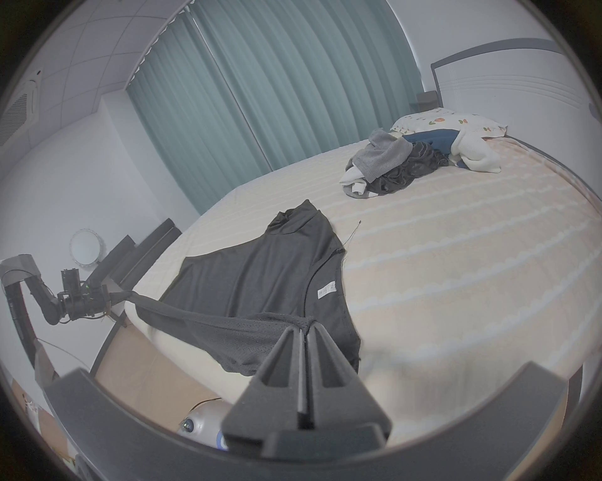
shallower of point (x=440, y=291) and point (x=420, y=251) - Point (x=440, y=291)
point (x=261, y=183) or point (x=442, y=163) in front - Point (x=442, y=163)
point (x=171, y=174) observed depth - 200.3 centimeters
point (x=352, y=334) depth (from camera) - 17.3 centimeters
